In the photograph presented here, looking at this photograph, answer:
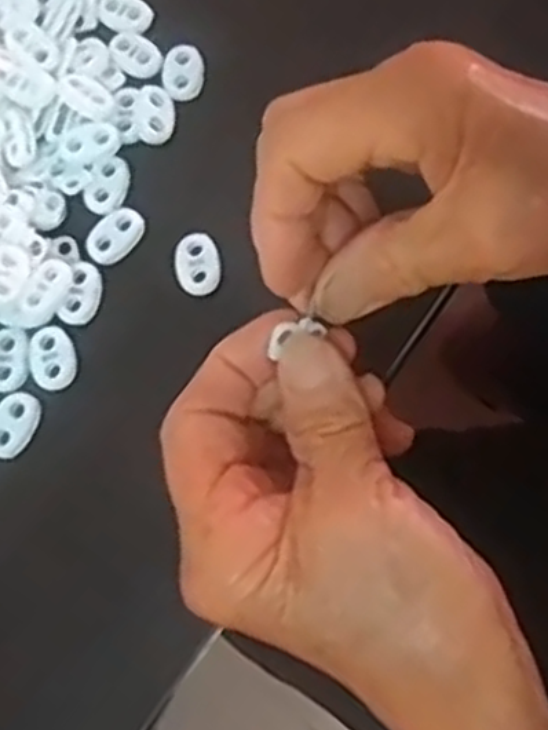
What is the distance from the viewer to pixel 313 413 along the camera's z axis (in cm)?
26.2

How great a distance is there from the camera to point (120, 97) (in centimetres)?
35.7

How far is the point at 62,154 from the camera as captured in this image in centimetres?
35.2

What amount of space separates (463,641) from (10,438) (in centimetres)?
17.5

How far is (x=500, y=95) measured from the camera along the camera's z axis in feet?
0.723

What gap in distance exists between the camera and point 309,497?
245mm

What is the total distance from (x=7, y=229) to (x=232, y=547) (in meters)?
0.163

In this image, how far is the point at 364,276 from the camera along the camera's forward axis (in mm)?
260

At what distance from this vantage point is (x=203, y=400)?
263 mm

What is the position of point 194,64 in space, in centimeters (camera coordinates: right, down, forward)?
(-3.0, -11.8, 35.6)

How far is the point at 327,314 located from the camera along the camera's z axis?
0.271 meters

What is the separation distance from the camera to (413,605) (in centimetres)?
23.7

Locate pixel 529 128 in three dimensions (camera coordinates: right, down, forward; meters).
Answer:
(0.064, -0.059, 0.222)

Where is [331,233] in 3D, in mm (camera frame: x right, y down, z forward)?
(17, -40, 275)
